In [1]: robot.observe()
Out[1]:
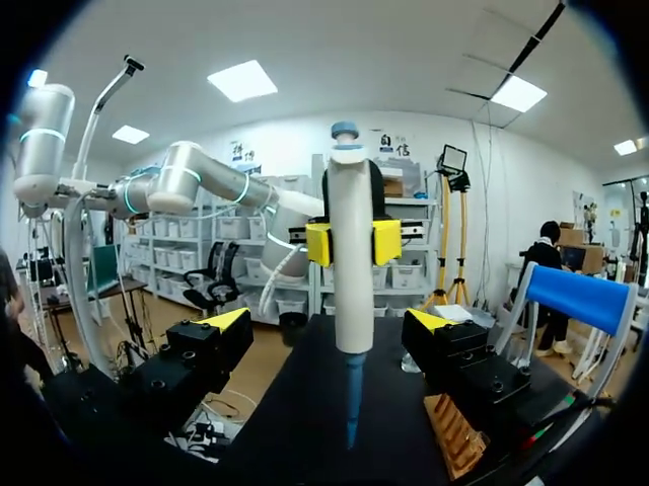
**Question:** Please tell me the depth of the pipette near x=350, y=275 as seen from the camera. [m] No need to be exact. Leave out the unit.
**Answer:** 0.1

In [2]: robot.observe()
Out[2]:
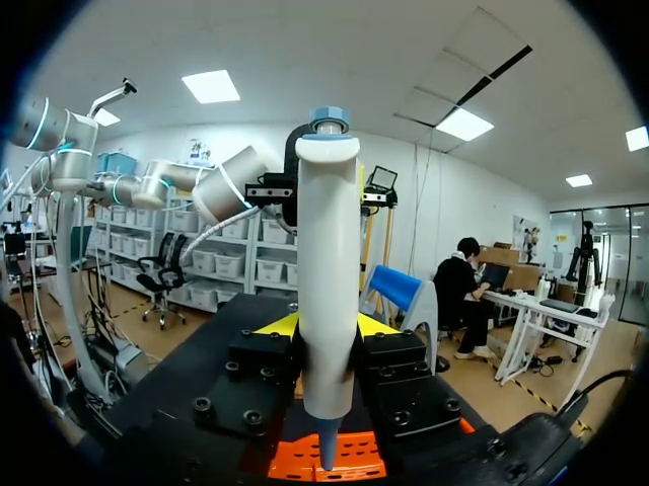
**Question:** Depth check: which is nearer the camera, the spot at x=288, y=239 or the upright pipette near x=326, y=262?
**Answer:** upright pipette near x=326, y=262

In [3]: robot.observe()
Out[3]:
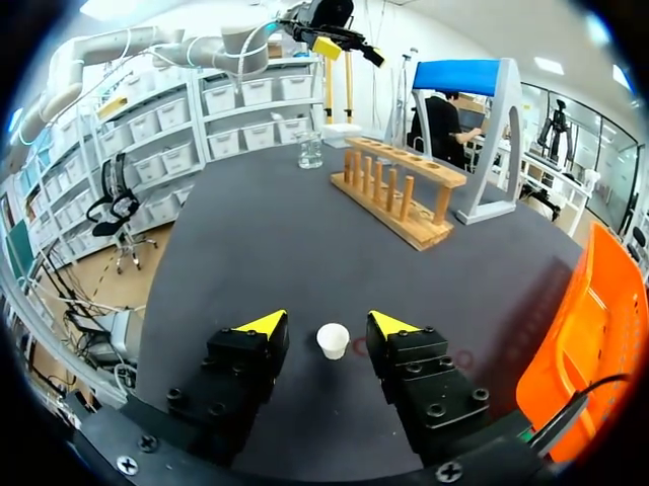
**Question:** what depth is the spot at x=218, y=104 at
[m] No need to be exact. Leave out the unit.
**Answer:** 1.4

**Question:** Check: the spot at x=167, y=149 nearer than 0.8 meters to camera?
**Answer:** No

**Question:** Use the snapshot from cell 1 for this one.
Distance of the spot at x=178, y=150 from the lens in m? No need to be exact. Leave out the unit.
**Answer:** 0.4

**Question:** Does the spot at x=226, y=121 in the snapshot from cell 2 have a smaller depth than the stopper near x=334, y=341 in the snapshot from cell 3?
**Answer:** No

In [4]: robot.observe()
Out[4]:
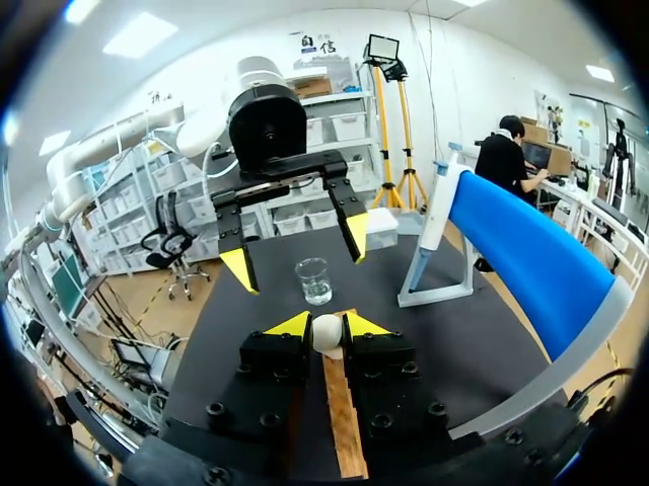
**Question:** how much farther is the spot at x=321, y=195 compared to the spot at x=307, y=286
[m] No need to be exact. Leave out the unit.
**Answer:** 1.5

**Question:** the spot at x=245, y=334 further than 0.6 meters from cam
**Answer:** No

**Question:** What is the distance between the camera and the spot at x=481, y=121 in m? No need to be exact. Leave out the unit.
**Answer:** 2.0

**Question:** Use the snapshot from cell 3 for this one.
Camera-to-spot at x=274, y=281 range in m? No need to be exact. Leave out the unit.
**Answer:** 0.2

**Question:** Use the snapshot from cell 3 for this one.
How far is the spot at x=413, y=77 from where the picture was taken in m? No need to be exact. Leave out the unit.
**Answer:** 0.3

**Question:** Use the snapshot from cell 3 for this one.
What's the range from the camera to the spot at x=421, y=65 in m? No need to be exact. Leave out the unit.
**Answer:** 0.3

